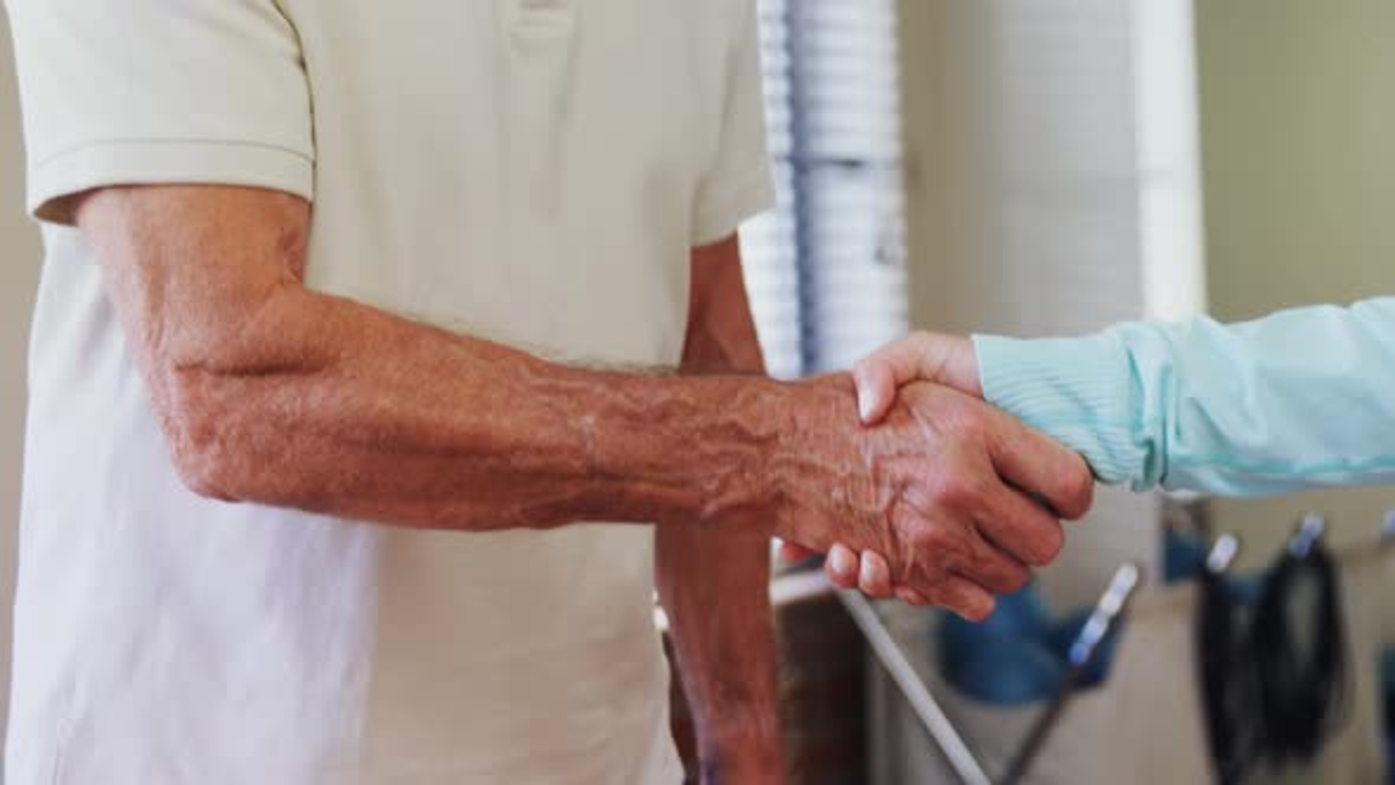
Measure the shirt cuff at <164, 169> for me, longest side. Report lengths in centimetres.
17.0 cm.
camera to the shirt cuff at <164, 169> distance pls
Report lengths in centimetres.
It's 116.0 cm away.
